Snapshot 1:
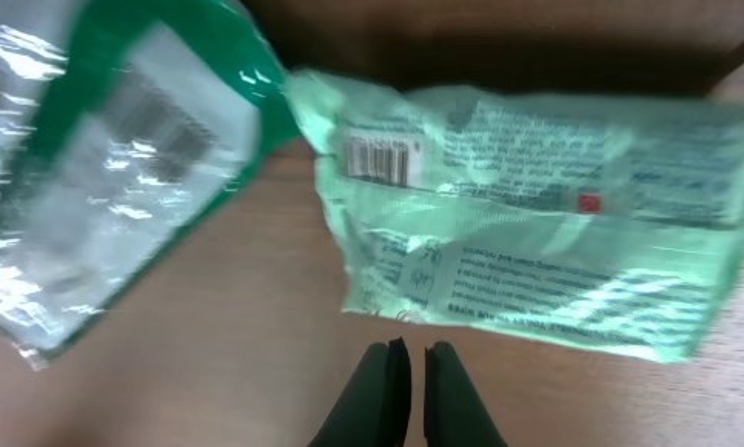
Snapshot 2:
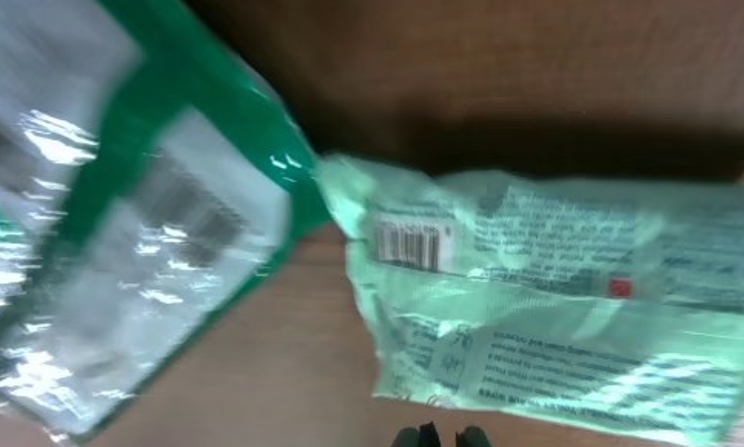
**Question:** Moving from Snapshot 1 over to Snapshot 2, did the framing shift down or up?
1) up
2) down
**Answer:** 1

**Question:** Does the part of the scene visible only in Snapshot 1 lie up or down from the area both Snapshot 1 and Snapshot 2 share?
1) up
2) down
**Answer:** 2

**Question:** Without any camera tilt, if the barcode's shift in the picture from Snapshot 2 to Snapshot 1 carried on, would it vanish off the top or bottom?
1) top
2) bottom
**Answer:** 1

